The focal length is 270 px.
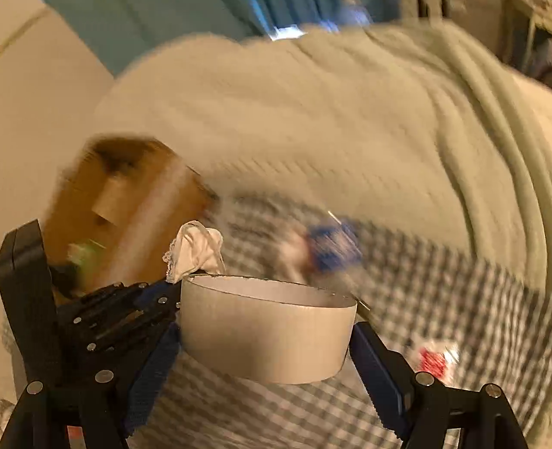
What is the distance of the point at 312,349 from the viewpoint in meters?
0.08

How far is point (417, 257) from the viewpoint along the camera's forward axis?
0.31 meters

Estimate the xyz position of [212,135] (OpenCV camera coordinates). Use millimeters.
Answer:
(-108, -157, 437)

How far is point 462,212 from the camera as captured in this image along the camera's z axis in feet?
1.02

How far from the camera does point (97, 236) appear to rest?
0.43m

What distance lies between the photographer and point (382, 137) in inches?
14.49

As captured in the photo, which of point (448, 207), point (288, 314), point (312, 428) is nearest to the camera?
point (288, 314)

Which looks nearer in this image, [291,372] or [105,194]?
[291,372]

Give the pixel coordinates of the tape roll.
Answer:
(266,329)

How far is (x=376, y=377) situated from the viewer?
7.8 centimetres

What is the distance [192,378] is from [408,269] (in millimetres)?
303

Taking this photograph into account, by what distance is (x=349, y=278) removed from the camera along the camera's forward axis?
31.7 cm

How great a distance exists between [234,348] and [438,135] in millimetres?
424

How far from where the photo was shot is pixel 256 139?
0.42 metres

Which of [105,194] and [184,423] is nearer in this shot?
[184,423]

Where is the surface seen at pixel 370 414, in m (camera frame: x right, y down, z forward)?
(0.112, 0.212, 0.231)

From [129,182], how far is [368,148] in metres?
0.40

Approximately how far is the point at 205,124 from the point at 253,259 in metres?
0.27
